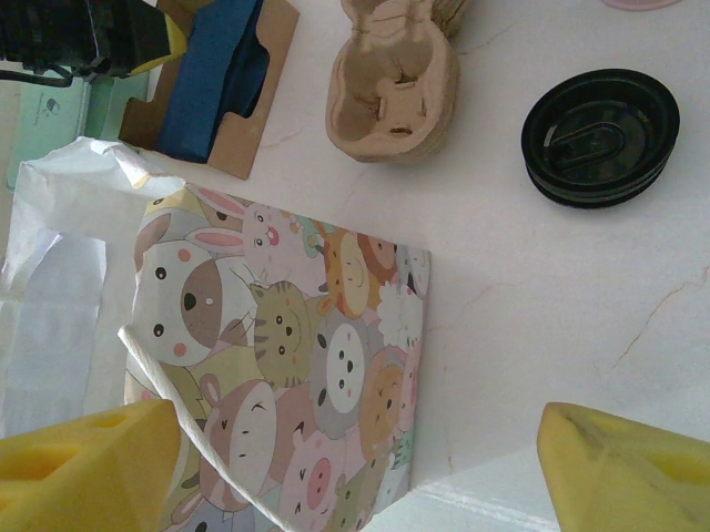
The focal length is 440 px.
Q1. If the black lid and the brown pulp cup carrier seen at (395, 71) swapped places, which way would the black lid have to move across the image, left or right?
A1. Left

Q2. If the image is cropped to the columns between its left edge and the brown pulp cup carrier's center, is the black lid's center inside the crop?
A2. No

